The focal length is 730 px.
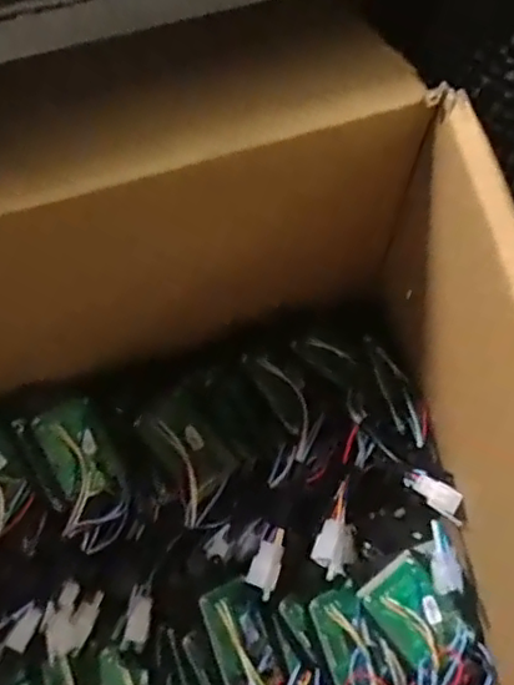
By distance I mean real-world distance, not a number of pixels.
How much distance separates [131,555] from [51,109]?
16.13 inches

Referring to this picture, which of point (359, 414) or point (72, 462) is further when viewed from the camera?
point (72, 462)

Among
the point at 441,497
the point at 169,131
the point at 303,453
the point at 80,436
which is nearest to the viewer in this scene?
the point at 169,131

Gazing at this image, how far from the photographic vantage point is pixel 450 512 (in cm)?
46.7

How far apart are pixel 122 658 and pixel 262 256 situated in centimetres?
33.6

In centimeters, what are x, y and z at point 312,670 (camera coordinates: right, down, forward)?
(4.2, 24.4, 55.4)

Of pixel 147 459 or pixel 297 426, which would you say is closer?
pixel 297 426

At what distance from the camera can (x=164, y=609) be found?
566mm

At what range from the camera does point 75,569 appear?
631mm

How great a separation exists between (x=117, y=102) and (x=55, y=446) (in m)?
0.337

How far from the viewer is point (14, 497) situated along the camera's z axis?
0.589 metres

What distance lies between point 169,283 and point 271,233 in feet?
0.326

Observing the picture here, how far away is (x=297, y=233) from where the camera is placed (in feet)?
2.014

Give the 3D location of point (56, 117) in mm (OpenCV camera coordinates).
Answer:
(-86, -97, 314)

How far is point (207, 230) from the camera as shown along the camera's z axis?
60.9 centimetres

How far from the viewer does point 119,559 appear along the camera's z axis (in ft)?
2.035

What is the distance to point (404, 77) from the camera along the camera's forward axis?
298mm

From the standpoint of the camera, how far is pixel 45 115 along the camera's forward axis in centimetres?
31.3

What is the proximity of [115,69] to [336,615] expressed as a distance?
0.417 metres

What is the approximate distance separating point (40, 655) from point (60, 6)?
493 mm

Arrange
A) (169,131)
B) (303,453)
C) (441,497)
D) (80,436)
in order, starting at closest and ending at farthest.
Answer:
(169,131) → (441,497) → (303,453) → (80,436)

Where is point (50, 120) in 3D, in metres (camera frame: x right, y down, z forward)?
(-0.088, -0.096, 0.313)

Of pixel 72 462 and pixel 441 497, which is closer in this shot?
pixel 441 497
